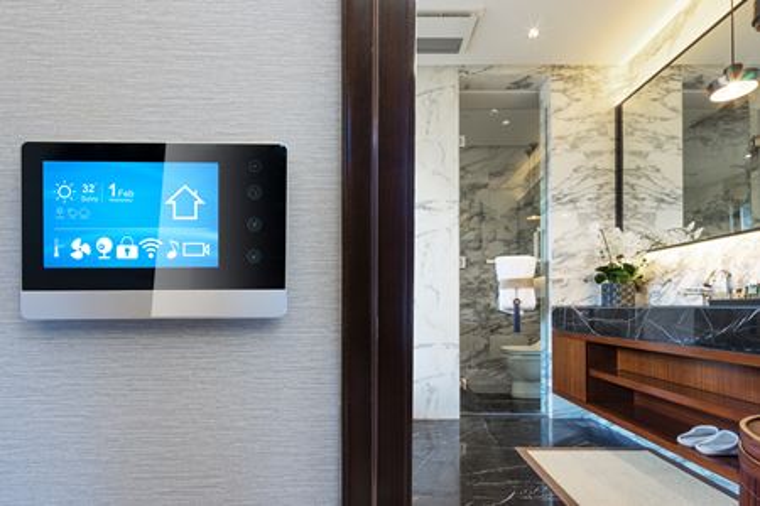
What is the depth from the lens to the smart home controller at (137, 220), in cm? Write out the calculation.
Edges: (21, 230), (286, 230)
True span across the view ≈ 23.9 cm
Span in the image = 286 - 21 = 265 px
Focal length ≈ 360 px
Depth = focal length × true span / span in the image = 360 × 23.9 / 265 = 32.5 cm
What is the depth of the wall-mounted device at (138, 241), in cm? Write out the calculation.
Edges: (21, 230), (286, 230)
True span across the view ≈ 23.9 cm
Span in the image = 286 - 21 = 265 px
Depth = focal length × true span / span in the image = 360 × 23.9 / 265 = 32.5 cm
